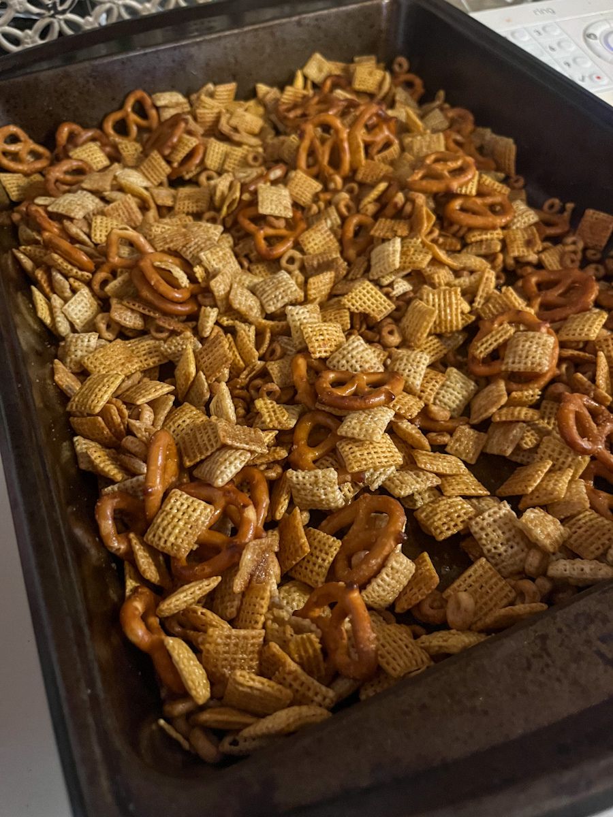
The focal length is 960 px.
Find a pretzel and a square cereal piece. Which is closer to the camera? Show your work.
Pretzel: at (150, 634), depth ≈ 28.4 cm
Square cereal piece: at (501, 538), depth ≈ 31.7 cm
Compare the depths: 28.4 < 31.7
Closer to the camera: pretzel
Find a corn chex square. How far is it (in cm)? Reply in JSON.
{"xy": [178, 523], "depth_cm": 30.1}
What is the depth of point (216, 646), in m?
0.28
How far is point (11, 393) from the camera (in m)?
0.31
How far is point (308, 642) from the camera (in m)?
0.28
